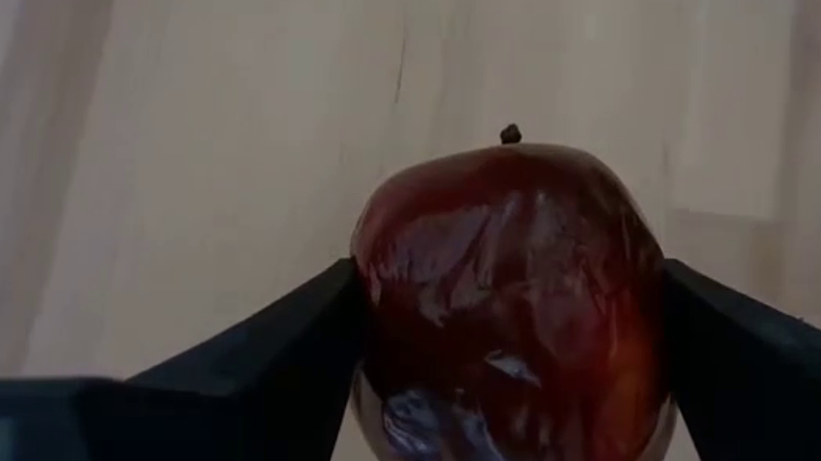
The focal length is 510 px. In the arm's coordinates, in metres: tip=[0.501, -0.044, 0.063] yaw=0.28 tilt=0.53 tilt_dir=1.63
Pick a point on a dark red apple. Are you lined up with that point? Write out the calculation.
Dark red apple: at (511, 306)
Spot straight below the gripper: (514, 289)
Gap right in the image ≈ -0.006 m
Gap up in the image ≈ -0.002 m
Image right, in the arm's axes = (cos(yaw), sin(yaw)) = (cos(0.28), sin(0.28)) = (0.961, 0.276)
Image up, in the arm's axes = (-sin(yaw), cos(yaw)) = (-0.276, 0.961)
Move = gap right * image right + gap up * image up = -0.006 * (0.961, 0.276) + (-0.002) * (-0.276, 0.961) = (-0.005, -0.004) m
Goal = tip + move = (0.501, -0.044) + (-0.005, -0.004) = (0.496, -0.048) m
Distance to move = sqrt((-0.005)^2 + (-0.004)^2) = 0.006 m
Lined up (within 0.02 m)? 0.006 < 0.02, so yes
